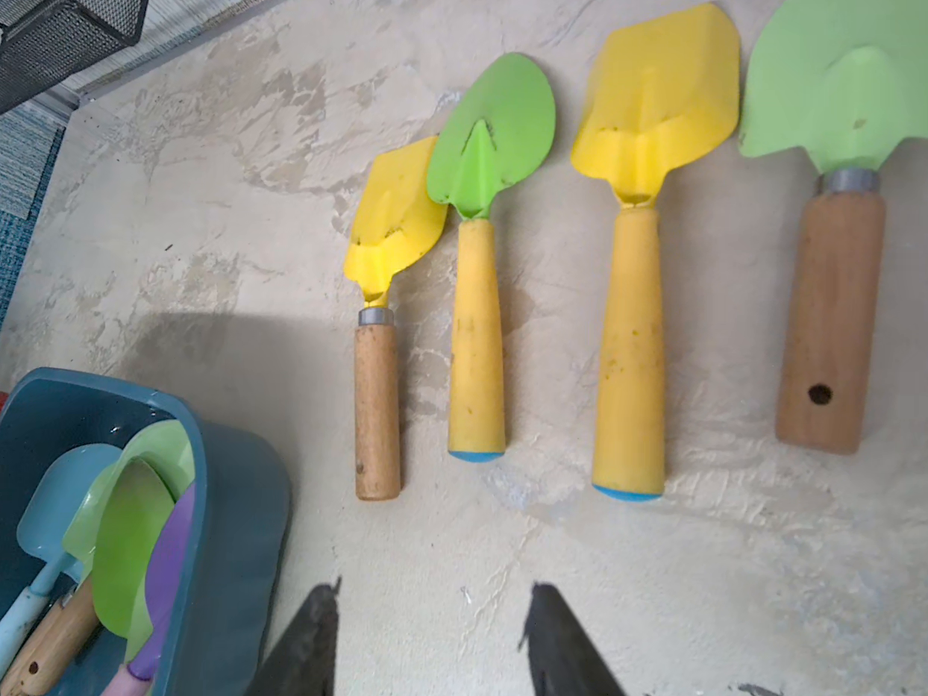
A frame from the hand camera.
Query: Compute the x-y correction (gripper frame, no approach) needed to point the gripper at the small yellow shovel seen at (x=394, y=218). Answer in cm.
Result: 2.3 cm left; 2.1 cm up
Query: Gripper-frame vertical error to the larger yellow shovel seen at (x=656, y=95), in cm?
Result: 7.8 cm up
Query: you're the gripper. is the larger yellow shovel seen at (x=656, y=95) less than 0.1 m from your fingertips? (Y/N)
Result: N
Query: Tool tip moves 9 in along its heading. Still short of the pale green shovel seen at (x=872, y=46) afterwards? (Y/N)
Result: N
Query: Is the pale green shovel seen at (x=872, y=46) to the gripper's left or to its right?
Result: Right
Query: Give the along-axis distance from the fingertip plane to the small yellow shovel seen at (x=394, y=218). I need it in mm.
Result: 200 mm
